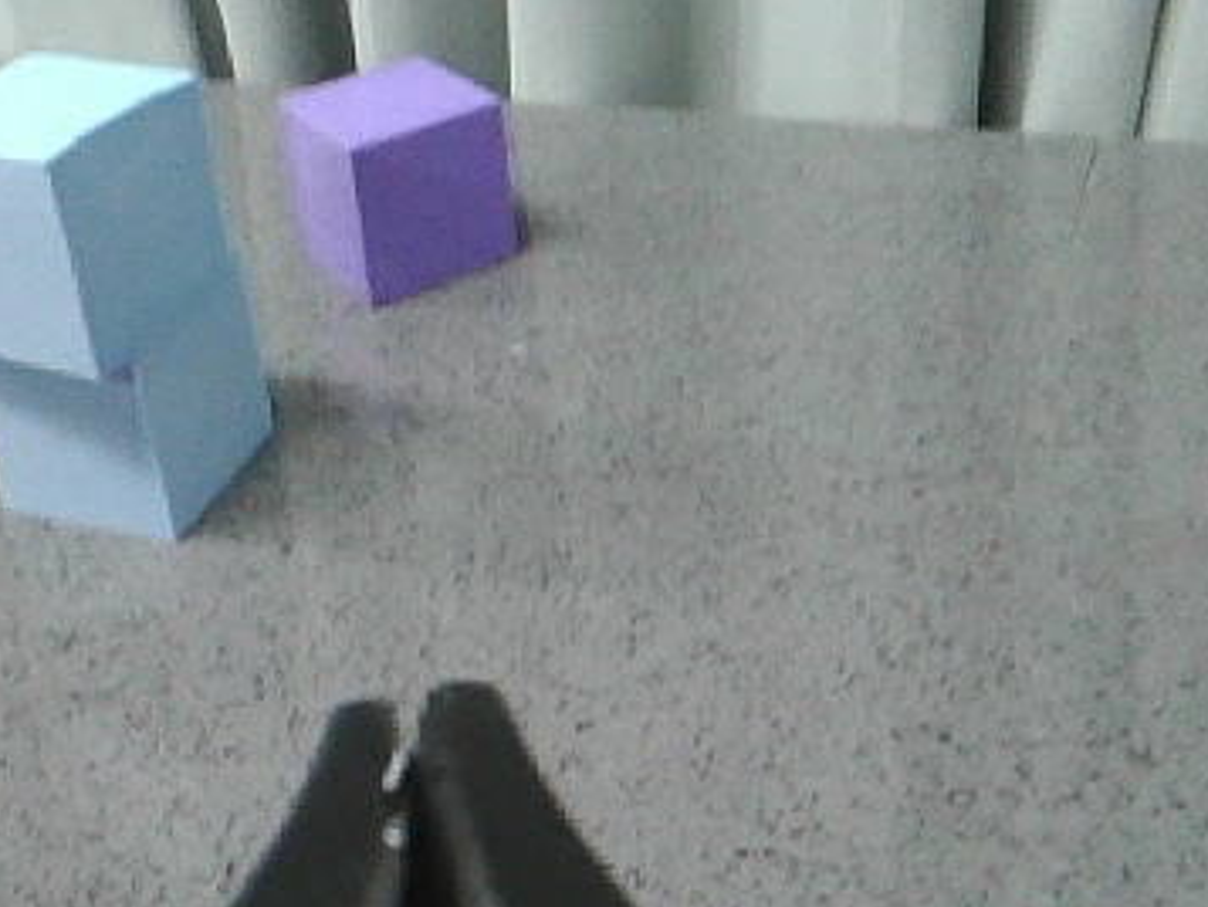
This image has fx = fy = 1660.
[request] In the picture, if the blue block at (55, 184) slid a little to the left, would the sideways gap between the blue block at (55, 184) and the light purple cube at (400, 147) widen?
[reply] Yes
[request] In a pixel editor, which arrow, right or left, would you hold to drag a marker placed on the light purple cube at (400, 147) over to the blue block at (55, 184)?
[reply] Left
